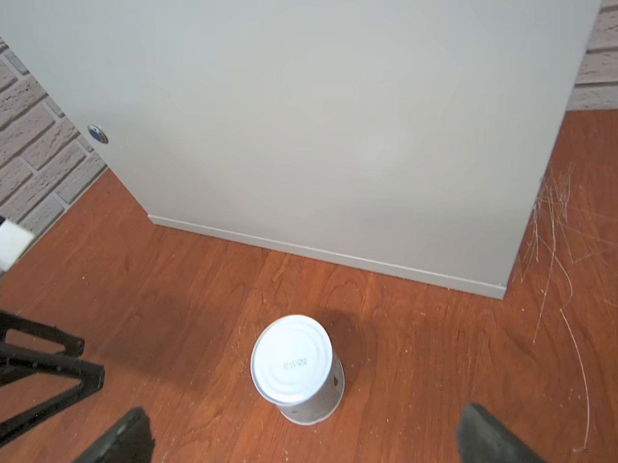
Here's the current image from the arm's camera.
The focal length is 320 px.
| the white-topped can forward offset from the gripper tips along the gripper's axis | 13.5 cm |
